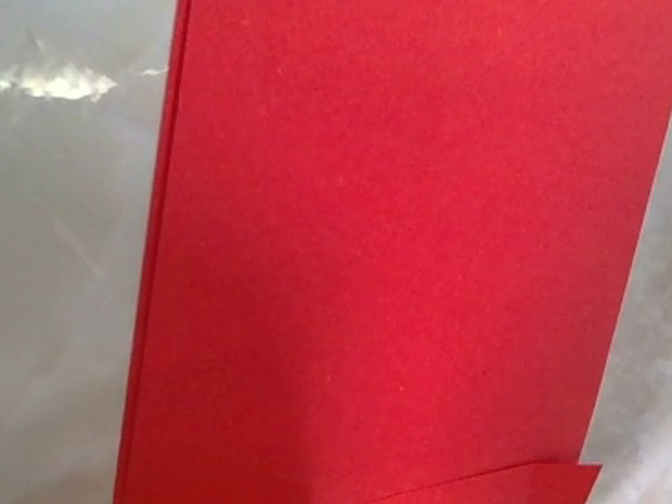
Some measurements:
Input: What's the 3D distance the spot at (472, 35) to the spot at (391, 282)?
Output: 1.2 in
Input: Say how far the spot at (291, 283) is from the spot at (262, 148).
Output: 0.6 in
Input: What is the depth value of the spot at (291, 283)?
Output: 3.1 in
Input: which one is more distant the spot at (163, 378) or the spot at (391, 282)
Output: The spot at (391, 282)
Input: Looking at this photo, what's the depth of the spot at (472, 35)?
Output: 3.5 in
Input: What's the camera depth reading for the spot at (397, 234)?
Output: 3.5 in
